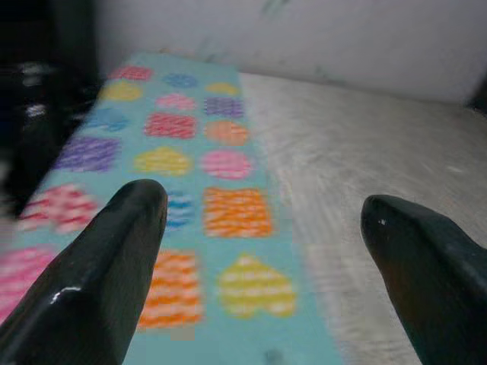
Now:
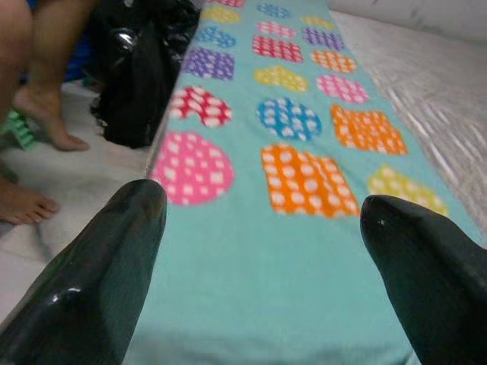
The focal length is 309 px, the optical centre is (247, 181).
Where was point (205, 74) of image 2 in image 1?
[78, 168]
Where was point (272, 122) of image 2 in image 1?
hidden
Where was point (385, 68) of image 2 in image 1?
[278, 133]
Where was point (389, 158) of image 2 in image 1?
[252, 243]
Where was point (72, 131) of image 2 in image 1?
out of view
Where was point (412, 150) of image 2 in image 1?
[277, 230]
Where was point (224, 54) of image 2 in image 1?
[108, 140]
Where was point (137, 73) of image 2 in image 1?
[32, 155]
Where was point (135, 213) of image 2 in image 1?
on the gripper
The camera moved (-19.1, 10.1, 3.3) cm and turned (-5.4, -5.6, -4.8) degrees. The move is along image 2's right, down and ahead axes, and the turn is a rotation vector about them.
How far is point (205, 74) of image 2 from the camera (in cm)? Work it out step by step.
In image 1: (78, 168)
Lens distortion: small
Without the rotation = (78, 168) rotated by (5.4, 5.6, 4.8) degrees = (117, 128)
Shift in x = 117 − 205 = -88 px
Pixels from centre = 117 − 247 = -130 px
Depth = (focal length × move right − pixels from centre × move ahead) / shift = (309 × (-19.1) − (-130) × 3.3) / (-88) = (-5901.9 − (-429)) / (-88) = -5472.9 / (-88) = 62.2 cm
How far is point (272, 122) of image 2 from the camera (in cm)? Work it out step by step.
In image 1: hidden, so can't triangulate
Depth ≈ 53.8 cm
